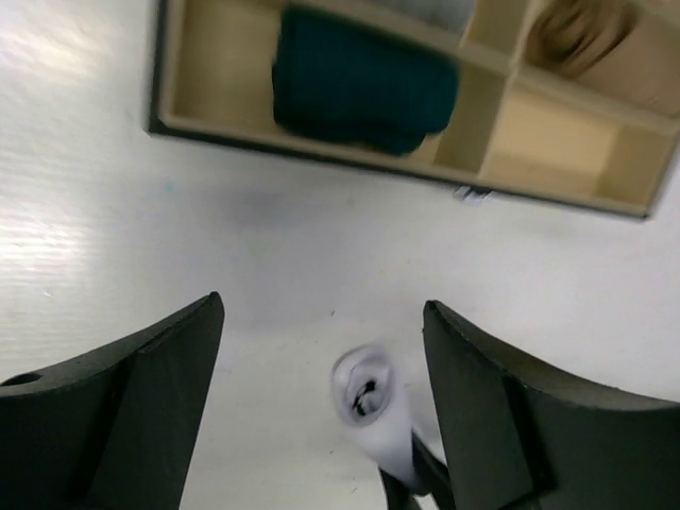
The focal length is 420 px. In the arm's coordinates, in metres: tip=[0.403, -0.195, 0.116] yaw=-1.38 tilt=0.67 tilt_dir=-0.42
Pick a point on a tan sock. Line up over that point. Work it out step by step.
Tan sock: pixel (574, 37)
Going straight down, the gripper lands at: (255, 233)
Offset right in the picture ≈ 0.168 m
Offset up in the picture ≈ 0.105 m
Picture right, in the arm's axes = (cos(yaw), sin(yaw)) = (cos(-1.38), sin(-1.38)) = (0.190, -0.982)
Picture up, in the arm's axes = (-sin(yaw), cos(yaw)) = (0.982, 0.190)
Move = offset right * picture right + offset up * picture up = 0.168 * (0.190, -0.982) + 0.105 * (0.982, 0.190) = (0.135, -0.145) m
Goal = tip + move = (0.403, -0.195) + (0.135, -0.145) = (0.538, -0.340) m
Distance to move = sqrt(0.135^2 + (-0.145)^2) = 0.198 m
Lined up before moving (within 0.02 m)? 0.198 >= 0.02, so no
